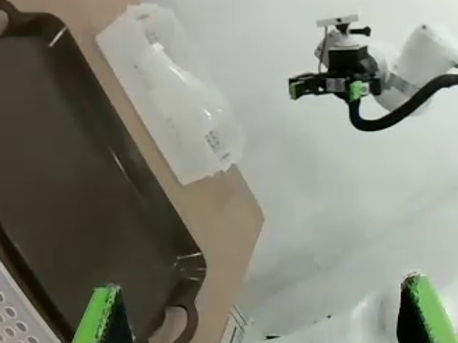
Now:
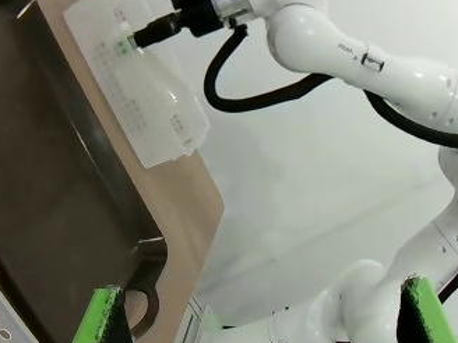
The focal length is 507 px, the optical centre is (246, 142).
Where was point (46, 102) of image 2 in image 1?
[81, 127]
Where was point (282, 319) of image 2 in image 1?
[324, 328]
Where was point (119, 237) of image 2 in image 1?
[157, 255]
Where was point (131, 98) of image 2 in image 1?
[166, 117]
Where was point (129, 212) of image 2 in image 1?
[167, 230]
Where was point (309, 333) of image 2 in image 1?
[350, 341]
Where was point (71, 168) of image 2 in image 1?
[108, 189]
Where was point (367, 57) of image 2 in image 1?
moved
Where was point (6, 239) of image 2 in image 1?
[45, 262]
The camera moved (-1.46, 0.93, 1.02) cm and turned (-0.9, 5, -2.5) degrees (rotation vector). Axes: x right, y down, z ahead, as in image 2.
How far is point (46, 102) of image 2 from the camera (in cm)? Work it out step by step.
Match in image 1: (81, 127)
Lens distortion: too large to triangulate
Depth by eye ≈ 54.8 cm
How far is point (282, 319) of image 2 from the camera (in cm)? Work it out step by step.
Match in image 1: (324, 328)
Lens distortion: too large to triangulate
Depth by eye ≈ 104.3 cm
